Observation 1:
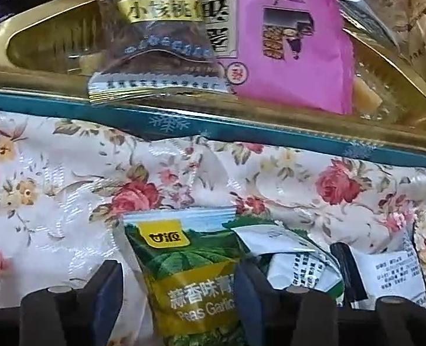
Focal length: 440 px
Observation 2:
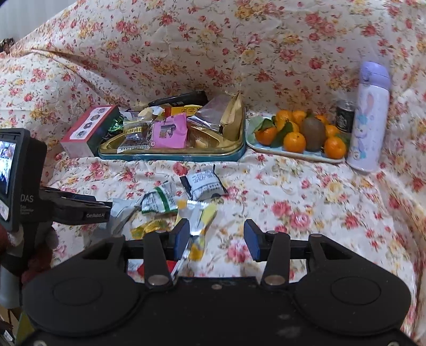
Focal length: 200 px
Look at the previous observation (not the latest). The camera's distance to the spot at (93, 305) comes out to 100 mm.
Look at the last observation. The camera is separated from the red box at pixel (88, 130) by 357 mm.
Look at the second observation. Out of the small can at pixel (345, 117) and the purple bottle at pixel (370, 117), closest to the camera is the purple bottle.
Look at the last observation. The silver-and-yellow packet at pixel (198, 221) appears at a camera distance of 238 mm.
